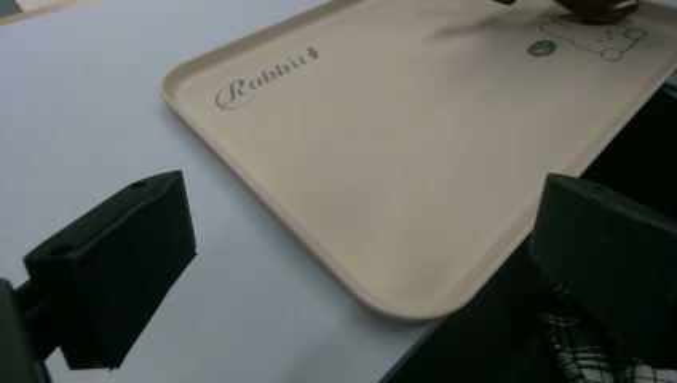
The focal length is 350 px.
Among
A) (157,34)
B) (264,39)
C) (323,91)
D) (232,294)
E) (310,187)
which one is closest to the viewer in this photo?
(232,294)

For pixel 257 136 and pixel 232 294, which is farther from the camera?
pixel 257 136

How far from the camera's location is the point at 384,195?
0.20 metres

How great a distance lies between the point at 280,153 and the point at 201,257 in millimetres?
80

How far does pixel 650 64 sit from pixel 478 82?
137 mm

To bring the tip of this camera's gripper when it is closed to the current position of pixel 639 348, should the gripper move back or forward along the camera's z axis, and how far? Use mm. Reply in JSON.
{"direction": "back", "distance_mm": 46}

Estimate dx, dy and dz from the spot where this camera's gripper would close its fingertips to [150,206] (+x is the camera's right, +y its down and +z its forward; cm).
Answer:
(-5.1, 0.1, -3.5)

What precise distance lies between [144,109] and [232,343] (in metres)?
0.20

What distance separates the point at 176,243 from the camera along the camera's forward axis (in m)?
0.09

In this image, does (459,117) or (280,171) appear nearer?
(280,171)

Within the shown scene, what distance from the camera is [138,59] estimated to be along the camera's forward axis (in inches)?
12.10

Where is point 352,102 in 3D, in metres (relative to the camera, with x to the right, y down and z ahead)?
(0.010, -0.065, 0.252)

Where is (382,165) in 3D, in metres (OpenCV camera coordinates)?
(0.027, -0.016, 0.211)

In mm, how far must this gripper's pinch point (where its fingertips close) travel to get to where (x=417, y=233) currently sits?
77

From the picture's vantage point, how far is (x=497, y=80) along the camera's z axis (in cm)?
26.3

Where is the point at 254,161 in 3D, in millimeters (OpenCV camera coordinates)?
(-53, -19, 217)

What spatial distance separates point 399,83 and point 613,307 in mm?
222

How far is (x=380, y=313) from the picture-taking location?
0.480 ft

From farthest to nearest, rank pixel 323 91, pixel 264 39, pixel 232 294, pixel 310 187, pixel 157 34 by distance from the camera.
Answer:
pixel 157 34 > pixel 264 39 > pixel 323 91 > pixel 310 187 > pixel 232 294

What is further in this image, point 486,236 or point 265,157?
point 265,157

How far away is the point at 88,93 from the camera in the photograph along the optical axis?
0.28 metres

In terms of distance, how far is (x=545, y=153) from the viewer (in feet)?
0.70

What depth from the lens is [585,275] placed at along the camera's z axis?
0.08m

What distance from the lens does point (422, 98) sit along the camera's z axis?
25.2cm

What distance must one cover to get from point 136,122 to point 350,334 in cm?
21.3

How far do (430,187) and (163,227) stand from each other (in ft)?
0.49

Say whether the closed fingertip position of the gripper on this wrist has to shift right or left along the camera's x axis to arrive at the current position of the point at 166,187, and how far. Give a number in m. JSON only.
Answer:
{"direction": "left", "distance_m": 0.051}
